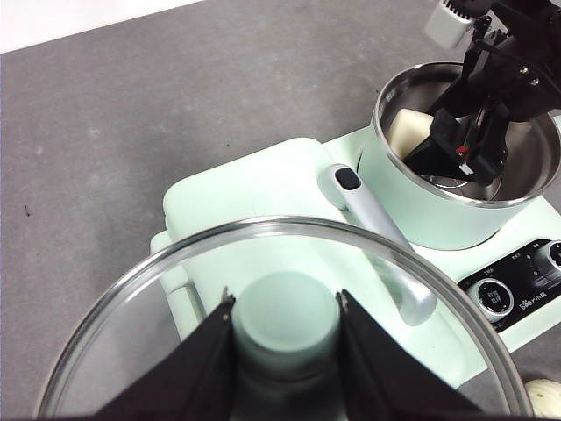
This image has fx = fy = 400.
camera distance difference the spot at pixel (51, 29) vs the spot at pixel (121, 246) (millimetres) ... 148
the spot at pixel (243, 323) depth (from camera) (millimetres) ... 101
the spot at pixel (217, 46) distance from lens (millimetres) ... 587
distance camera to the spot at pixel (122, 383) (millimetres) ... 313
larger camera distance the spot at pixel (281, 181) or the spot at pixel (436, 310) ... spot at pixel (281, 181)
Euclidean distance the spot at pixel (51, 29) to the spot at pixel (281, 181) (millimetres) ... 452
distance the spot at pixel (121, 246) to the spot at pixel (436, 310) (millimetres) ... 312
